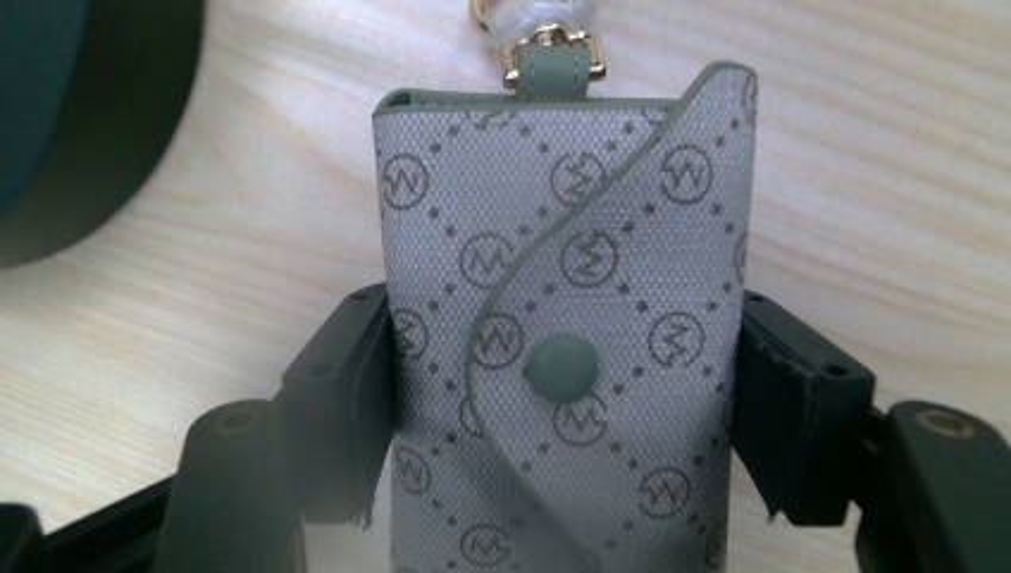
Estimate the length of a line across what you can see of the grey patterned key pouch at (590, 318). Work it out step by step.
Real size ≈ 5.3 cm
Edges: (394, 318), (737, 318)
Apparent size = 737 - 394 = 343 px
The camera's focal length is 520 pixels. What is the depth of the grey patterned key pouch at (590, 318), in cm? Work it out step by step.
Depth = focal length * real size / apparent size = 520 * 5.3 / 343 = 8.0 cm
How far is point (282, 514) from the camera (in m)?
0.051
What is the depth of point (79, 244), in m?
0.135
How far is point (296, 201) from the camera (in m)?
0.129
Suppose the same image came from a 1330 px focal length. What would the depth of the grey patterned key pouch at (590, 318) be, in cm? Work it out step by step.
Depth = focal length * real size / apparent size = 1330 * 5.3 / 343 = 20.6 cm
